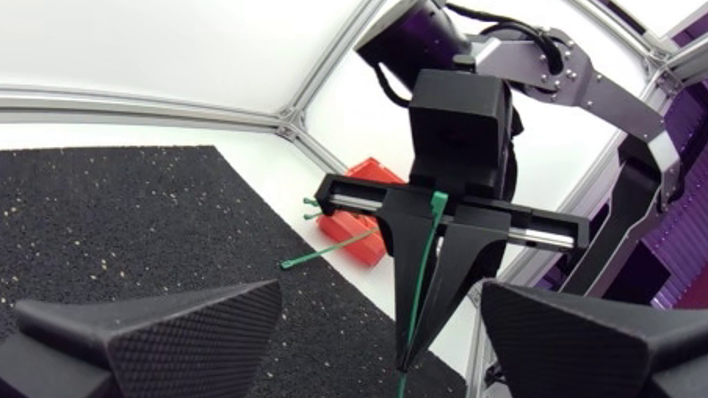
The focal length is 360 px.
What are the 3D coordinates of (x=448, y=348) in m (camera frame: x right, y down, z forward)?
(0.160, 0.259, 0.559)

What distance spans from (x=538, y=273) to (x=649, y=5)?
0.683m

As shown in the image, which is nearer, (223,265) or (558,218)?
(558,218)

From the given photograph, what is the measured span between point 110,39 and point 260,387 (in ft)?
1.708

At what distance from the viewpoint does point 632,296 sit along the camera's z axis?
1.019m

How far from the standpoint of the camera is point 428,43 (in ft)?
0.697

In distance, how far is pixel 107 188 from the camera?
0.351 metres

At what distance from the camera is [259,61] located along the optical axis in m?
0.741

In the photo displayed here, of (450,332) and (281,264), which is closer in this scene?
(281,264)

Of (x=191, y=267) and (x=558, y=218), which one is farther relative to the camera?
(x=191, y=267)

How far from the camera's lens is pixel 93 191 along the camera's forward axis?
331mm

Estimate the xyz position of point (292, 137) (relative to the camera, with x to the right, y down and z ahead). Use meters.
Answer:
(-0.170, -0.168, 0.951)

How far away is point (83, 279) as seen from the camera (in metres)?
0.246

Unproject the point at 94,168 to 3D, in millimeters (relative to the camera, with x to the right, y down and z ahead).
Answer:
(-326, -36, 358)

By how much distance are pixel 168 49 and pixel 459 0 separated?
2.276ft

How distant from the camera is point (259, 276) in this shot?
1.378ft

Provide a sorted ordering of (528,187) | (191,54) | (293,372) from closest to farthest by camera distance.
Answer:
1. (293,372)
2. (191,54)
3. (528,187)

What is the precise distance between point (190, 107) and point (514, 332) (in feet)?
2.282

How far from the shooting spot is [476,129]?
154 mm

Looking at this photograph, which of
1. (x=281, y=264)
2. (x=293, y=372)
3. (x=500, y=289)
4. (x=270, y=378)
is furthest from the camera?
(x=281, y=264)

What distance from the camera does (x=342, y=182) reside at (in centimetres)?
22.3

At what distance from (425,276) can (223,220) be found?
36.2cm

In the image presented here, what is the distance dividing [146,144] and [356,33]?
62.5 cm
